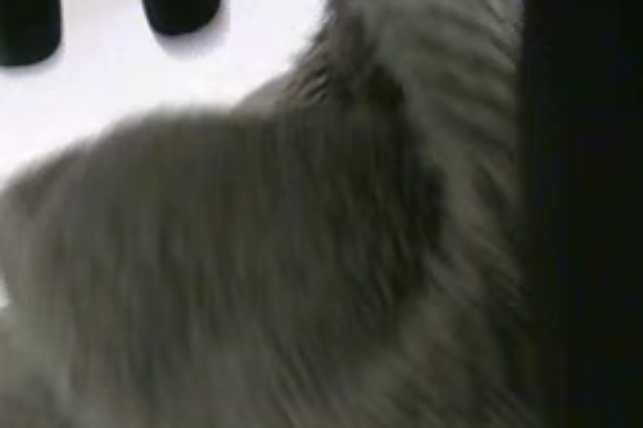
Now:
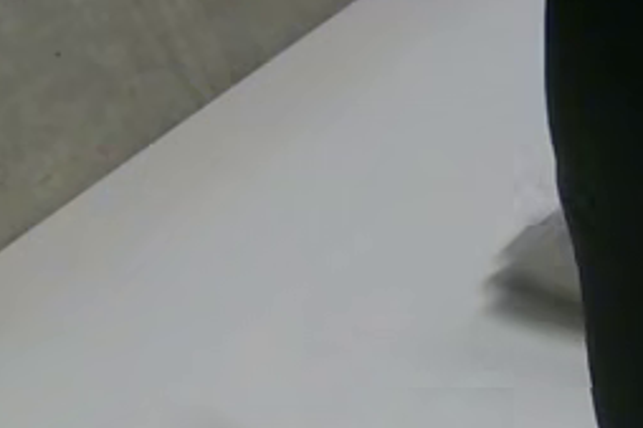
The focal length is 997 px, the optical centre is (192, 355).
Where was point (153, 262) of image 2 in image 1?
[84, 53]
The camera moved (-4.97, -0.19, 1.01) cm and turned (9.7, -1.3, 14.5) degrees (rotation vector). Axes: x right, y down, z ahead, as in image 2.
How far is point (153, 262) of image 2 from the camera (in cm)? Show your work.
In image 1: (84, 53)
Lens distortion: small
With the camera's turn undone = (84, 53) rotated by (-9.7, 1.3, -14.5) degrees = (61, 261)
Shift in x = 61 - 153 = -92 px
Pixels from centre = 61 - 192 = -131 px
Depth = (focal length · move right - pixels from centre · move ahead) / shift = (997 · (-4.97) - (-131) · 1.01) / (-92) = (-4955.09 - (-132.31)) / (-92) = -4822.78 / (-92) = 52.4 cm
